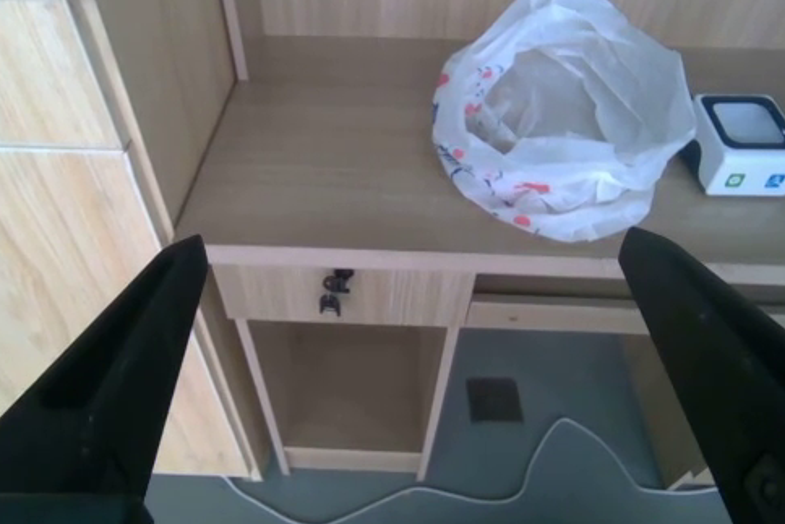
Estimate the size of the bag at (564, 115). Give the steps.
Physical size ≈ 26.2 cm
Opposite edges: (459, 52), (660, 174)
Size in the image = √((660 - 459)² + (174 - 52)²) = 235 px
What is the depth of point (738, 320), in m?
0.095
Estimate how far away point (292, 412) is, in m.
1.011
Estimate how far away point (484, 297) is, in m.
0.616
